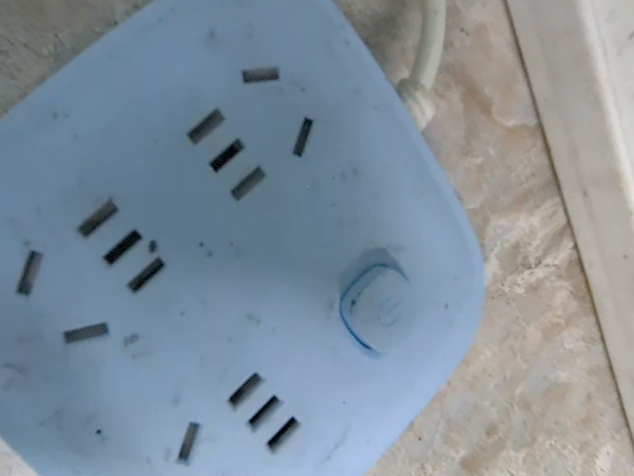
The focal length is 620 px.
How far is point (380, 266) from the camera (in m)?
0.133
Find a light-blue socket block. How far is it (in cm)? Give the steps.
Location: (193, 267)
Endpoints: (17, 451), (399, 98)
Size in pixels = sqrt((399 - 17)^2 + (451 - 98)^2) = 520 px
Real size: about 9.7 cm
Depth = focal length * real size / size in pixels = 620 * 9.7 / 520 = 11.6 cm
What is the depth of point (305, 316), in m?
0.128
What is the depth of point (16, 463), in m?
0.137
